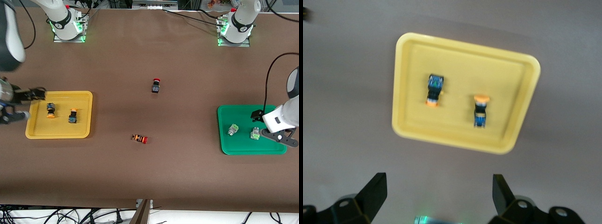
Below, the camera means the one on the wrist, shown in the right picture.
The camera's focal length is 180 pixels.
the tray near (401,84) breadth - 0.337 m
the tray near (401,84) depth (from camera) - 0.453 m
